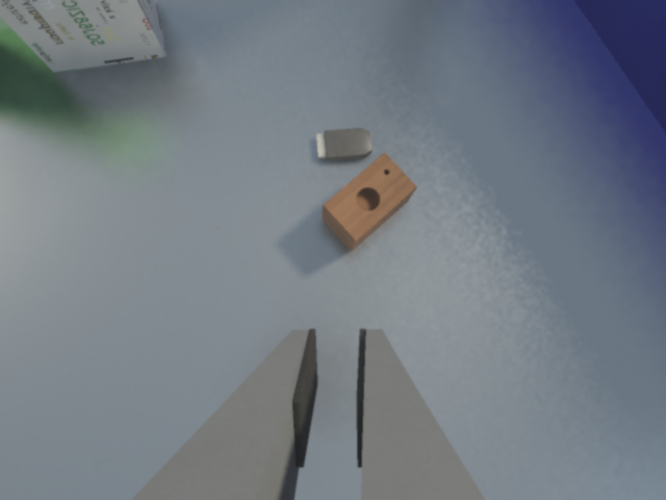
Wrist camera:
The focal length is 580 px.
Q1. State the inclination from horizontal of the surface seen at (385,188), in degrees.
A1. 0

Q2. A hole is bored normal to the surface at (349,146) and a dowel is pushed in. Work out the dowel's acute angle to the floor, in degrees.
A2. 90

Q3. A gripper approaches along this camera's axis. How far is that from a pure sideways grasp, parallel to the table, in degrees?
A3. 80

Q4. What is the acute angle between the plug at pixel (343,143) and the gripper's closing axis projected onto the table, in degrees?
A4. 5

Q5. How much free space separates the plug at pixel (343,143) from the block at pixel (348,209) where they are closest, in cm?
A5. 1.4

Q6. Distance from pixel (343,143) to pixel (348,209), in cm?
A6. 7.0

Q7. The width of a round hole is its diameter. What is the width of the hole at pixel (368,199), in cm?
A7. 1.7

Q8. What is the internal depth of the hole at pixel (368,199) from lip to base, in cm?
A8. 0.9

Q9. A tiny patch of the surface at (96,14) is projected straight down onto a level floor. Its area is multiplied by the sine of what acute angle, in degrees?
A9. 0

